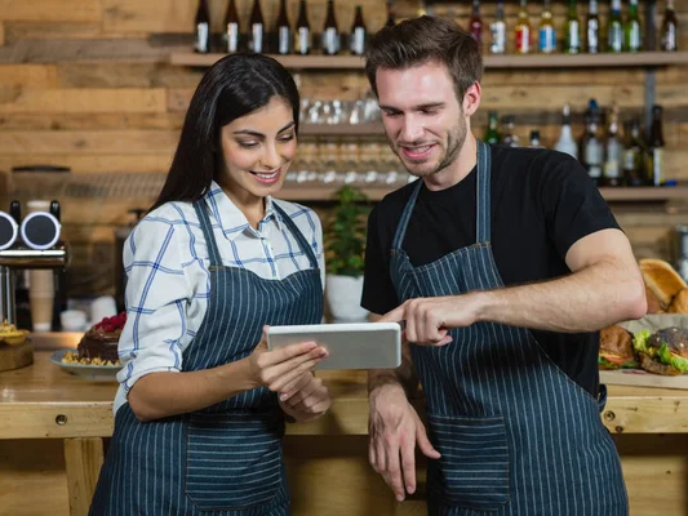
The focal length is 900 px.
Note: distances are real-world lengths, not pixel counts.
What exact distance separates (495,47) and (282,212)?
8.33ft

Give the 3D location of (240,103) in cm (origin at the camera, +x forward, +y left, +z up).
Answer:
(162, 19, 28)

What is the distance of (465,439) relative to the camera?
65.3 inches

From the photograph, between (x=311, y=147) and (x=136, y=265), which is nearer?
(x=136, y=265)

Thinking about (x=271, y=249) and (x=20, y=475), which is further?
(x=20, y=475)

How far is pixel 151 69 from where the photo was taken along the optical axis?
4.21m

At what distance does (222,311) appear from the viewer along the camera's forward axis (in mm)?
1589

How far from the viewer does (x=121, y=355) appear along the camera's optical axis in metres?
1.56

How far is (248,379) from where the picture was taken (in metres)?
1.43

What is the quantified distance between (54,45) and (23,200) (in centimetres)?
74

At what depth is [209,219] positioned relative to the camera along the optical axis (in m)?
1.64

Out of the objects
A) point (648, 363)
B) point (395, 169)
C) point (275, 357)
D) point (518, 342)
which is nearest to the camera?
point (275, 357)

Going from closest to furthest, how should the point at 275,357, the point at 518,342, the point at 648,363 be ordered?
1. the point at 275,357
2. the point at 518,342
3. the point at 648,363

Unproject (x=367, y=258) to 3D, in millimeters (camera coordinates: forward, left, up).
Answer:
(1864, -48, -1)

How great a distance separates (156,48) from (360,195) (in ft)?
4.05

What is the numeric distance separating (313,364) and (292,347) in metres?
0.06

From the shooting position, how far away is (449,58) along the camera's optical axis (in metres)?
1.61

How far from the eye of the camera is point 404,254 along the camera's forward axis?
172 cm

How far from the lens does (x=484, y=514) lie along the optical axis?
1643 millimetres

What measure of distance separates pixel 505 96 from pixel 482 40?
28 centimetres

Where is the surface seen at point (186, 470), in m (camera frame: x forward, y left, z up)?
(1.60, 0.28, -0.38)

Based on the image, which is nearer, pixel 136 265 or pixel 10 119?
pixel 136 265

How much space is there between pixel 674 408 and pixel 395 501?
64 cm
